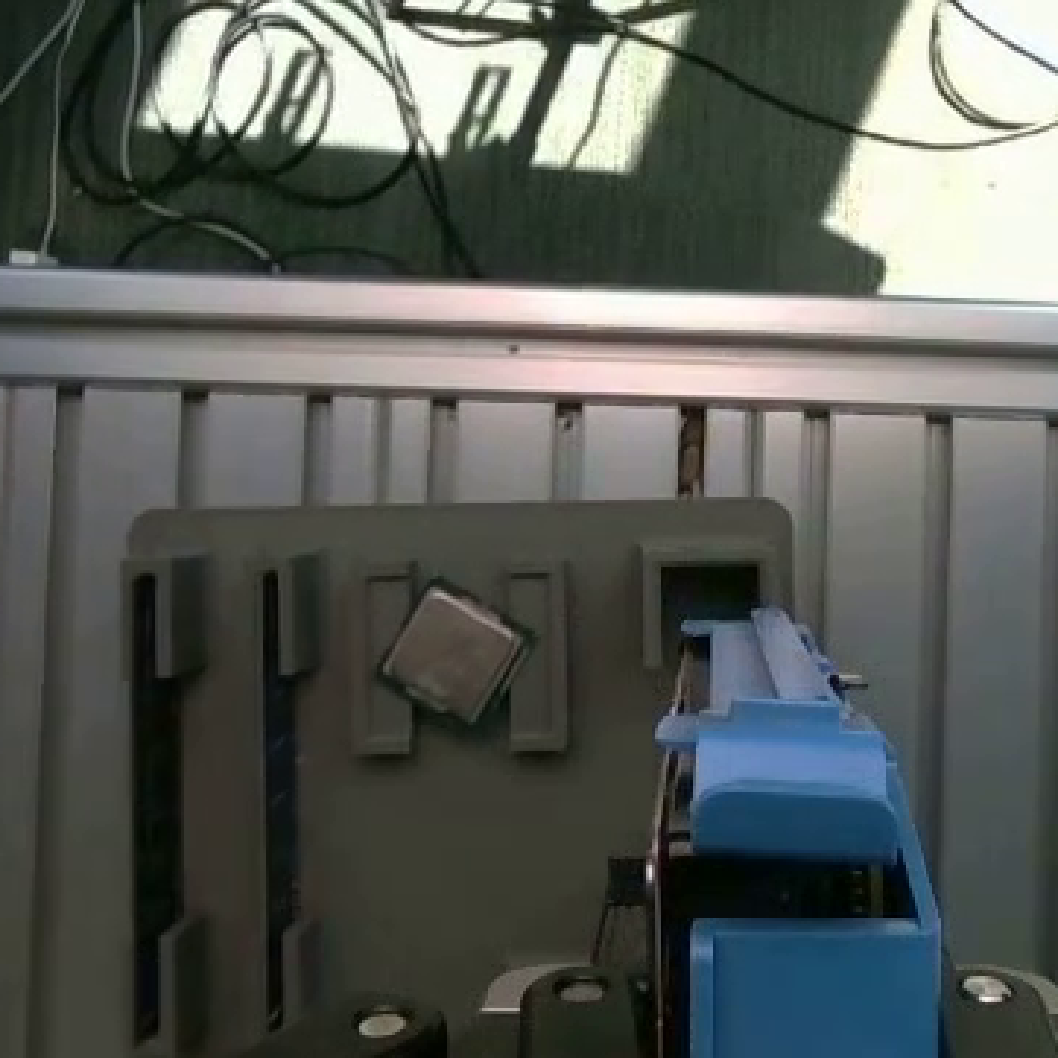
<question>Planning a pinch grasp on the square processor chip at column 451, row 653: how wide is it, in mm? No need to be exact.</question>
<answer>37 mm or so.</answer>
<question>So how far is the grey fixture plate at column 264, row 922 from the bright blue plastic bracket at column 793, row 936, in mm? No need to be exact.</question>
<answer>286 mm or so.</answer>
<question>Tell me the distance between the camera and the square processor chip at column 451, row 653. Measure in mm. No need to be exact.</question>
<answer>347 mm, roughly.</answer>
